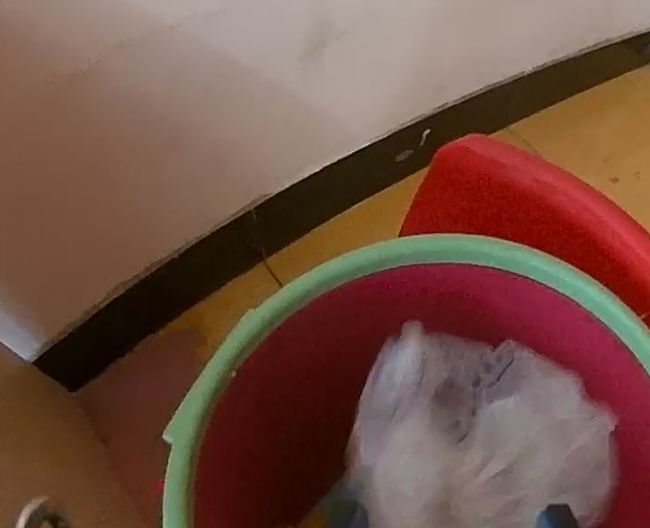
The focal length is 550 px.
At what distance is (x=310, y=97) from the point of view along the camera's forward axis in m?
0.638

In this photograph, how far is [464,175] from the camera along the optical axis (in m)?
0.316

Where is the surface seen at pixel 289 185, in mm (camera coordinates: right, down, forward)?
(-50, -106, 742)

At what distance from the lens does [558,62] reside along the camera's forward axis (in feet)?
2.854

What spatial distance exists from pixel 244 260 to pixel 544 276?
59.2cm

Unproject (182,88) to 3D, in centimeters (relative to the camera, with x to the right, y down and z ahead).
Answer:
(-14.5, -17.6, 51.9)

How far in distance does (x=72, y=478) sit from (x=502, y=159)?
1.684 feet

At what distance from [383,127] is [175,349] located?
16.72 inches

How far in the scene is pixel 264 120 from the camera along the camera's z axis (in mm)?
626

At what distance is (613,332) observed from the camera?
0.243m

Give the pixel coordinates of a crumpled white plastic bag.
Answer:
(480,473)

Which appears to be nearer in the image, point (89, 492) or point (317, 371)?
point (317, 371)

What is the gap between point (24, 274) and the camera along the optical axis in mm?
550

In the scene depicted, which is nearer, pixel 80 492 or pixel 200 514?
pixel 200 514

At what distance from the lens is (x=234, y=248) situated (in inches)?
30.18

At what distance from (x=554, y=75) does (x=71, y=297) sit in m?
0.843

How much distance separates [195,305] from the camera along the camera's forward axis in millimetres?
798

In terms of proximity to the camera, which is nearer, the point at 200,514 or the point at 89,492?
the point at 200,514
